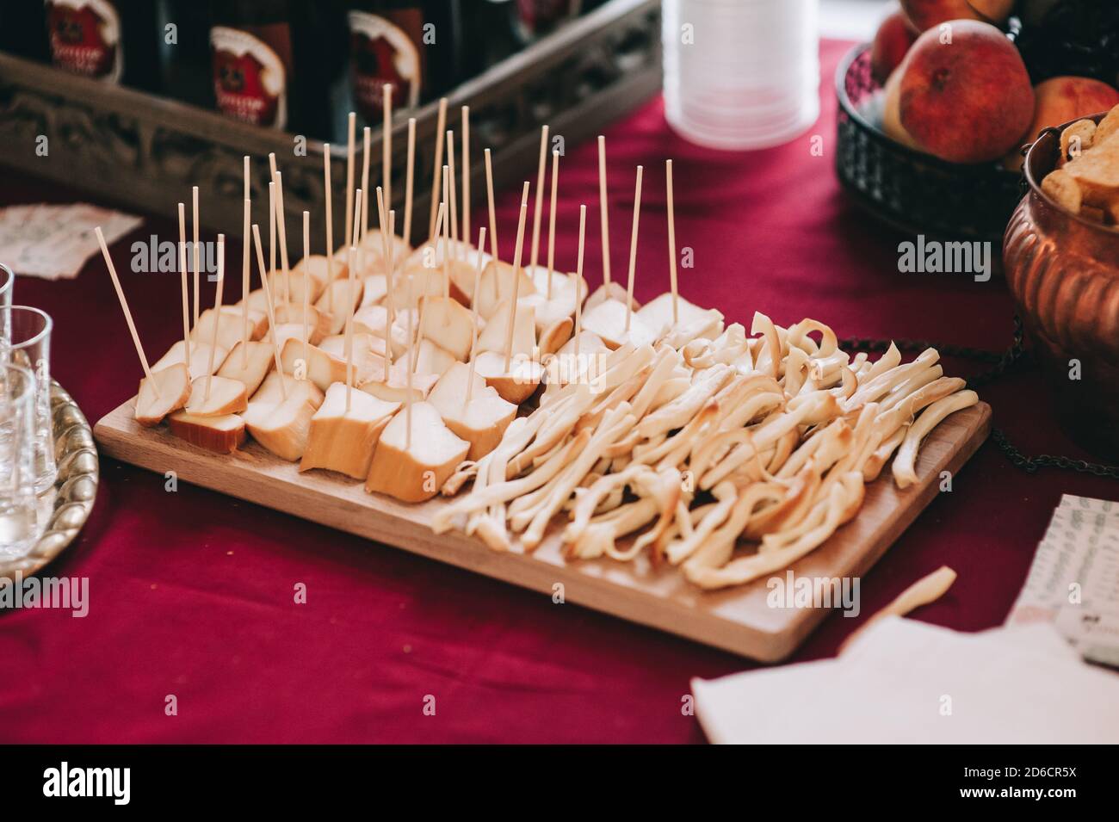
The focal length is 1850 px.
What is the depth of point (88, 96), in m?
1.164
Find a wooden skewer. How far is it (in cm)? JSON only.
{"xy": [351, 296], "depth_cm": 92.6}
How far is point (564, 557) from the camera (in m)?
0.807
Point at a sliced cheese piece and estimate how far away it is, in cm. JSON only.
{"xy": [415, 455], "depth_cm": 83.9}
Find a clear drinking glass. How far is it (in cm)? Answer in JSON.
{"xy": [40, 368], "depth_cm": 85.2}
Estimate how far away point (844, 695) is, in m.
0.745
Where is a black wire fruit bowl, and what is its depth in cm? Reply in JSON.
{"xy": [912, 171], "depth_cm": 104.0}
